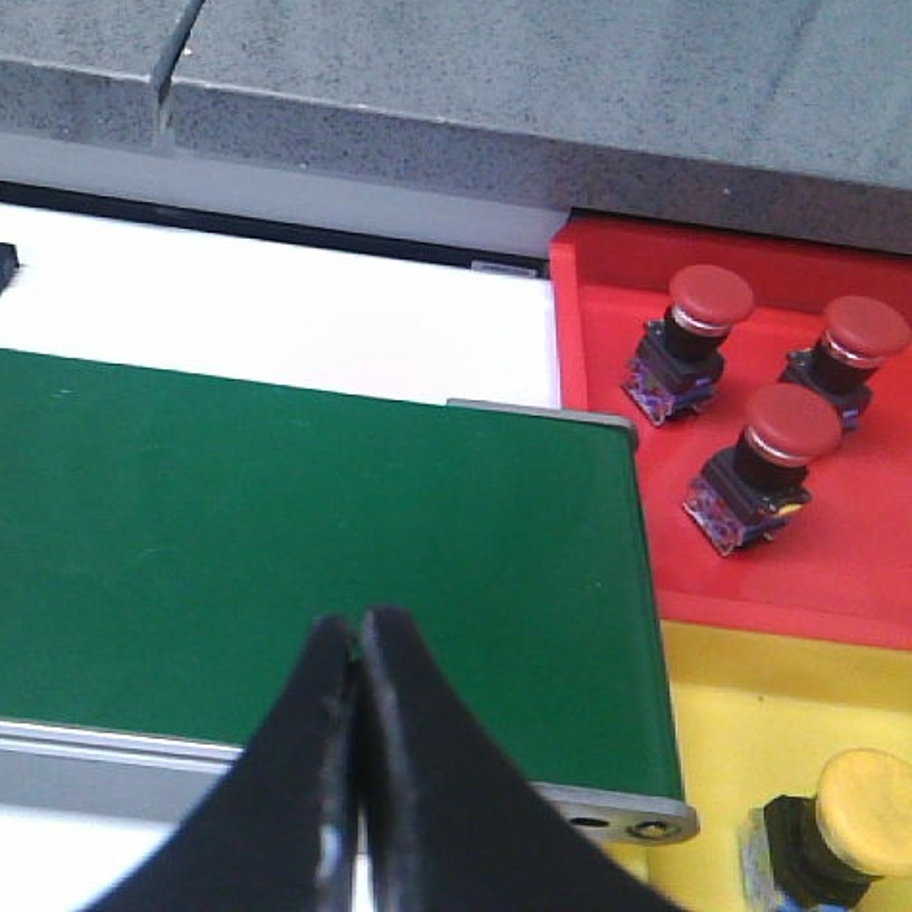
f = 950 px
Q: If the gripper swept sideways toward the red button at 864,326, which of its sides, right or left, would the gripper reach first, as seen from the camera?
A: Left
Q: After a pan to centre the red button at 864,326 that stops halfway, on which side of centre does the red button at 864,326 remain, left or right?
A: Right
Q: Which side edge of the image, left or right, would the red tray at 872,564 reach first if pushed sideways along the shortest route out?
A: Right
